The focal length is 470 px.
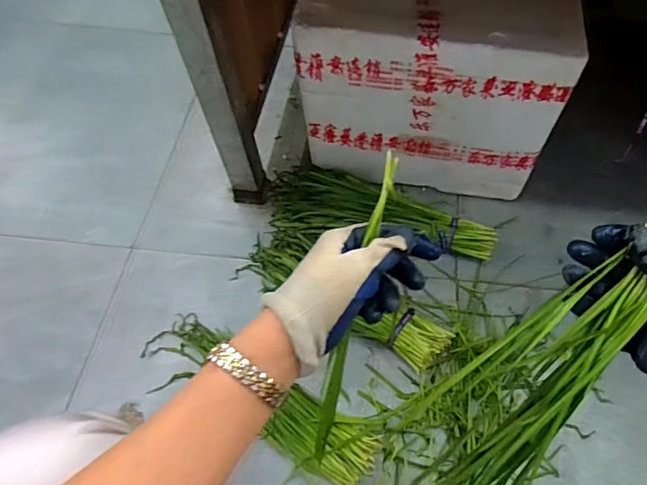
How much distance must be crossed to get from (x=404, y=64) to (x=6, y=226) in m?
0.793

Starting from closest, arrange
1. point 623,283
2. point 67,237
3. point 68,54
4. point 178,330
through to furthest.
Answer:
point 623,283 < point 178,330 < point 67,237 < point 68,54

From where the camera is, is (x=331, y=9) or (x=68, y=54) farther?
(x=68, y=54)

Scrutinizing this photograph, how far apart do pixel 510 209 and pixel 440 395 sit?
414 millimetres

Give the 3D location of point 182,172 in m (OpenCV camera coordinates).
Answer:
(-0.283, -0.144, 1.023)

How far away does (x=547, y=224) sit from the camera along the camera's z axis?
89.5cm

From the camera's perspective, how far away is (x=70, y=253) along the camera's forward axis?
943 millimetres

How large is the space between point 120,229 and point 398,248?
0.739m

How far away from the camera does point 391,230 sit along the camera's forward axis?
384 millimetres

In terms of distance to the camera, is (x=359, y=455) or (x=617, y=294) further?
(x=359, y=455)

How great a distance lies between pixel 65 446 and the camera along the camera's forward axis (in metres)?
0.342

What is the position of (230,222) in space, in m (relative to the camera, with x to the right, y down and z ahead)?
(-0.176, -0.039, 0.953)

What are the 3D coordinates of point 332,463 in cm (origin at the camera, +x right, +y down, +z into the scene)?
(1.6, 32.6, 70.1)

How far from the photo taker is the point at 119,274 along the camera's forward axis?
90.6 centimetres

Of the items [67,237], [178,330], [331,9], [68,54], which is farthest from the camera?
[68,54]

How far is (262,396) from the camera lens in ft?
1.066

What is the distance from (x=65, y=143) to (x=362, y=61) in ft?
2.258

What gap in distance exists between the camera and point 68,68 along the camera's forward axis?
119.4 centimetres

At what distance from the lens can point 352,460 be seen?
0.703 metres

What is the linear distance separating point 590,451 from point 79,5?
60.56 inches

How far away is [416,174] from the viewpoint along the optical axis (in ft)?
3.130

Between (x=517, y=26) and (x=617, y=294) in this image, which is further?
(x=517, y=26)

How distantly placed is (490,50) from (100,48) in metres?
0.975
